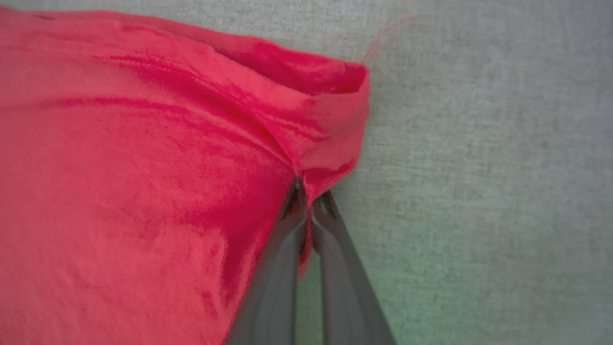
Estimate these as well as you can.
Tell me the distance from the viewpoint to the point at (162, 310). Roughly 11.4 cm.
Tell me how far into the scene the point at (193, 45) sits, measured from the camera. Roughly 11.0 cm.
What's the z-distance of the point at (229, 170) from the camera? Roughly 11.5 cm.
Is the point at (172, 316) in excess of 20 cm from the lens? No.
Depth to the point at (211, 131), please. Roughly 11.5 cm.
Camera distance of the point at (443, 331)? Roughly 10.2 cm.
